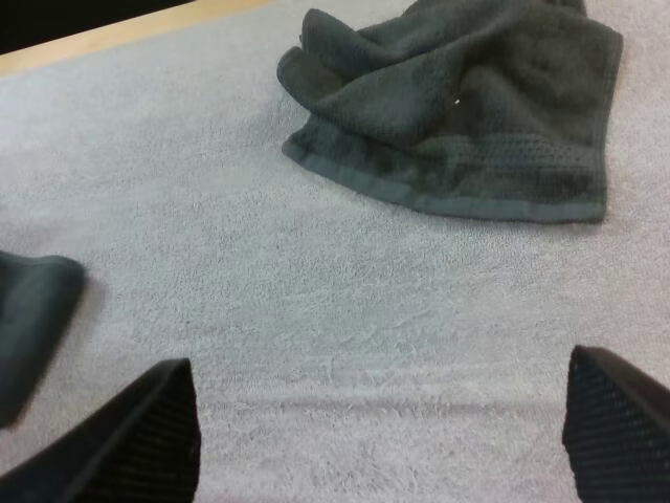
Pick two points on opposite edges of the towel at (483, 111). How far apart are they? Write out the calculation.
True span ≈ 22.5 cm
Edges: (311, 111), (608, 111)
Span in the image = 608 - 311 = 297 px
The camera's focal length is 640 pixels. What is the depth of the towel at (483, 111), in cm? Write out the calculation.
Distance from the camera = focal length · true span / span in the image = 640 · 22.5 / 297 = 48.5 cm
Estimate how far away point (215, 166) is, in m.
0.582
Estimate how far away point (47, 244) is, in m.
0.611
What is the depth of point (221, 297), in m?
0.505
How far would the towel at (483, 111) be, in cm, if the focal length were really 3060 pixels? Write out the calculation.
Distance from the camera = focal length · true span / span in the image = 3060 · 22.5 / 297 = 231.8 cm
